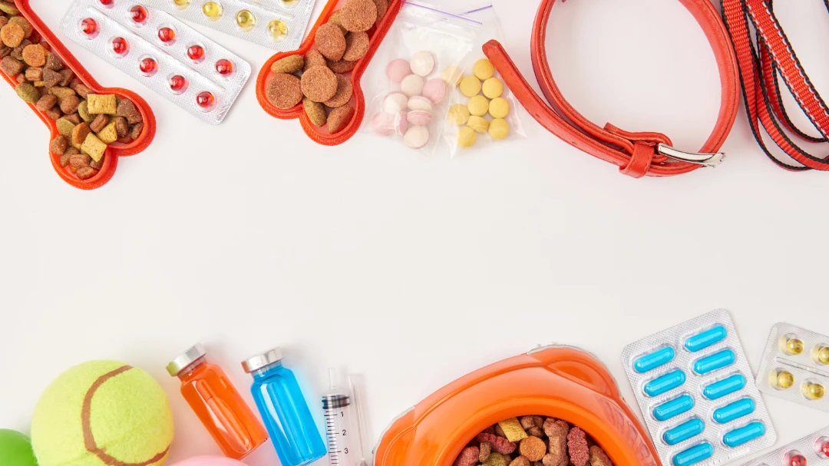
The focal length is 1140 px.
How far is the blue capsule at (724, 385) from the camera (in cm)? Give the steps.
Edge pixels: (703, 395), (745, 378)
Physical size ≈ 2.3 cm
Size in pixels = √((745 - 703)² + (395 - 378)²) = 45 px
Depth = focal length · physical size / size in pixels = 1140 · 2.3 / 45 = 58.3 cm
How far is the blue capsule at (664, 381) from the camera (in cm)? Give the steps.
Edge pixels: (644, 391), (685, 374)
Physical size ≈ 2.3 cm
Size in pixels = √((685 - 644)² + (391 - 374)²) = 44 px
Depth = focal length · physical size / size in pixels = 1140 · 2.3 / 44 = 59.6 cm
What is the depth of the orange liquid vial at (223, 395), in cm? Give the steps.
Edge pixels: (181, 354), (252, 451)
Physical size ≈ 6.1 cm
Size in pixels = √((252 - 181)² + (451 - 354)²) = 120 px
Depth = focal length · physical size / size in pixels = 1140 · 6.1 / 120 = 58.0 cm
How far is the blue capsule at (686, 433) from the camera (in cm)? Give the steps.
Edge pixels: (663, 440), (703, 422)
Physical size ≈ 2.3 cm
Size in pixels = √((703 - 663)² + (440 - 422)²) = 44 px
Depth = focal length · physical size / size in pixels = 1140 · 2.3 / 44 = 59.6 cm
